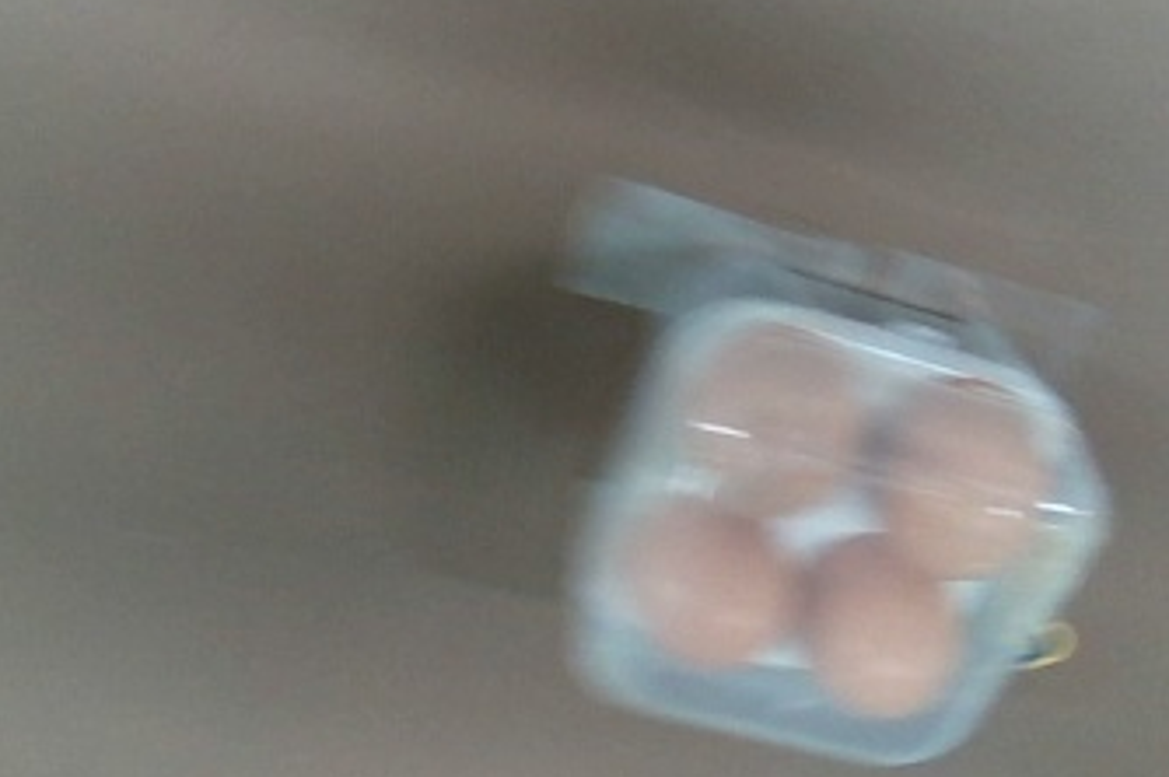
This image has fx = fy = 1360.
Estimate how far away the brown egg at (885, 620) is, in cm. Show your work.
Real size: about 4.2 cm
Edges: (885, 540), (885, 715)
Apparent size = 715 - 540 = 175 px
Depth = focal length * real size / apparent size = 1360 * 4.2 / 175 = 32.6 cm
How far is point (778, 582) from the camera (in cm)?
31.8
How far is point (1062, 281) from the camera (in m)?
0.340
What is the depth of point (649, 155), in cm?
32.0
